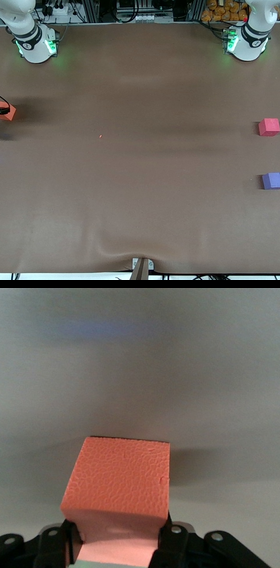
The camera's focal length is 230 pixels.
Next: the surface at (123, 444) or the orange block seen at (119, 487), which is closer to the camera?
the orange block seen at (119, 487)
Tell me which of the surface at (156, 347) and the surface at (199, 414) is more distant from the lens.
the surface at (199, 414)
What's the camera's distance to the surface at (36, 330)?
0.130 metres
